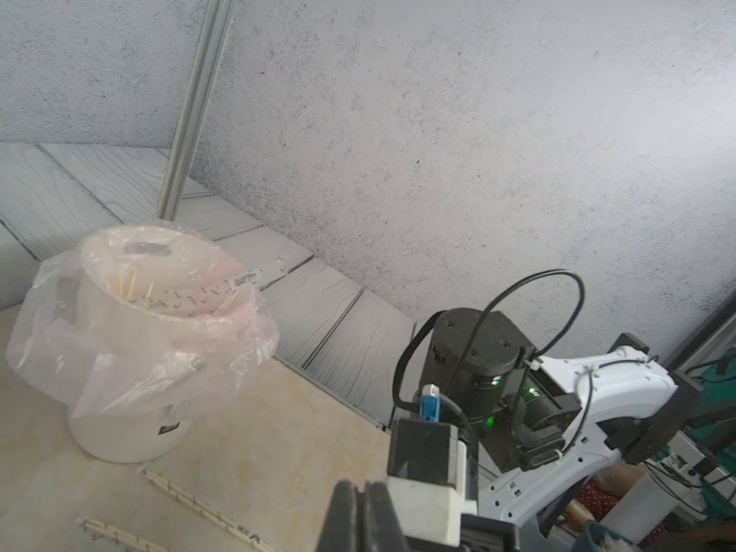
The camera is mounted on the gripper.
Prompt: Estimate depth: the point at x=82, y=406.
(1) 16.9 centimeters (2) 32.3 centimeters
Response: 2

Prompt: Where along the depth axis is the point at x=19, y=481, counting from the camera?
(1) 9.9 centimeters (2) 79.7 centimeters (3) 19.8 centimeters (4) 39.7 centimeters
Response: 4

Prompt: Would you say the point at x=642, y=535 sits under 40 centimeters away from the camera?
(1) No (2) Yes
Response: 1

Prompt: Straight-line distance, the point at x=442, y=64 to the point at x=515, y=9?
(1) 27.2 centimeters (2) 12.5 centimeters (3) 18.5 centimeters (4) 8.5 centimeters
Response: 2

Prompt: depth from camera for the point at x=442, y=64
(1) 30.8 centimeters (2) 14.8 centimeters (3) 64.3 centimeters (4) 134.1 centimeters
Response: 3

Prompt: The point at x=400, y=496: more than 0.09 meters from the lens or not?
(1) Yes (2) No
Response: 1

